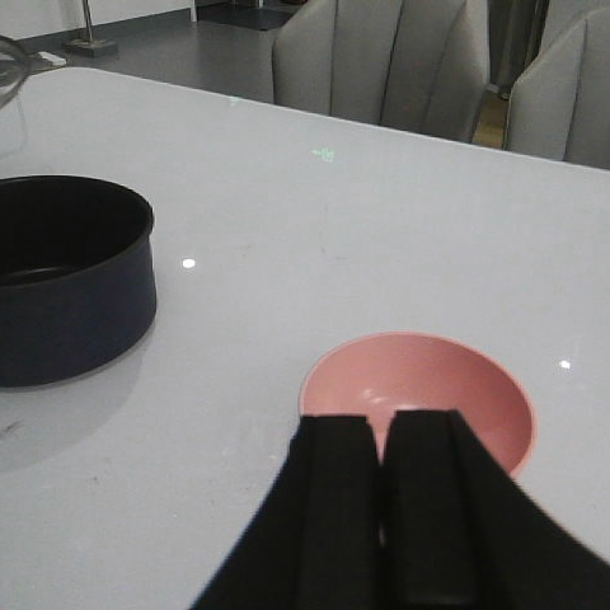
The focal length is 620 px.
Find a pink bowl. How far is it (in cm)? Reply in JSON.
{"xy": [376, 375], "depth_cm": 40.7}
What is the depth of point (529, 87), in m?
1.179
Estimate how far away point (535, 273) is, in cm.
60.2
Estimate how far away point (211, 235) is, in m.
0.616
